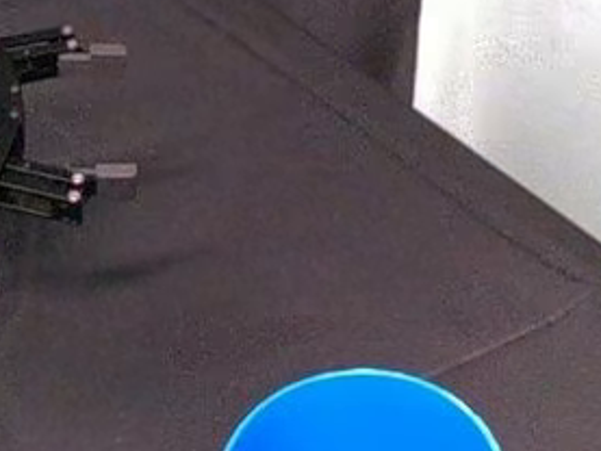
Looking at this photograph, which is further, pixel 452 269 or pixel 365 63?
pixel 365 63

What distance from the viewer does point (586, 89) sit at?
837 mm

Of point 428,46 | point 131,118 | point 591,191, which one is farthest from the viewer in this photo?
point 428,46

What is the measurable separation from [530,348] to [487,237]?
0.095 metres

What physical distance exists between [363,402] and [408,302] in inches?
11.16

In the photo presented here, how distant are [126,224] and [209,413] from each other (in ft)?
0.525

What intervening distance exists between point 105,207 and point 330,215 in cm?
13.7

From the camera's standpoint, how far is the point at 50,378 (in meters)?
0.406

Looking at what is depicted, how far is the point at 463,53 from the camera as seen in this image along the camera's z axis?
3.248 ft

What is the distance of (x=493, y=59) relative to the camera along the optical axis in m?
0.947

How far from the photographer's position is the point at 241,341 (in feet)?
1.412

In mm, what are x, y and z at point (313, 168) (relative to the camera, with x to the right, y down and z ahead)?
(9, -37, 566)

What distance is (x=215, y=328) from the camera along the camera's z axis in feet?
1.436

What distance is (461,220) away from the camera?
1.714 ft

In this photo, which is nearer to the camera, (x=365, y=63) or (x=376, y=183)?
(x=376, y=183)

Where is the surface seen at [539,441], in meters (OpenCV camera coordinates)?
(0.108, 0.098, 0.381)

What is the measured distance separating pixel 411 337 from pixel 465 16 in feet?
2.038

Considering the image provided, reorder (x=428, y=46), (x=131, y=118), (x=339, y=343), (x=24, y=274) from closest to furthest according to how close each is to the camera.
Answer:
(x=339, y=343) < (x=24, y=274) < (x=131, y=118) < (x=428, y=46)

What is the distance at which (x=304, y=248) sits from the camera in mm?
496

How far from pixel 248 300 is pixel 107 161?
169mm

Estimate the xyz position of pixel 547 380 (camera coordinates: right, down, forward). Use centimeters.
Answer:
(12.1, 7.6, 41.2)

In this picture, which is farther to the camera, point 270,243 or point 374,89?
point 374,89

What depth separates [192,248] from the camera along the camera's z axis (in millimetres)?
493
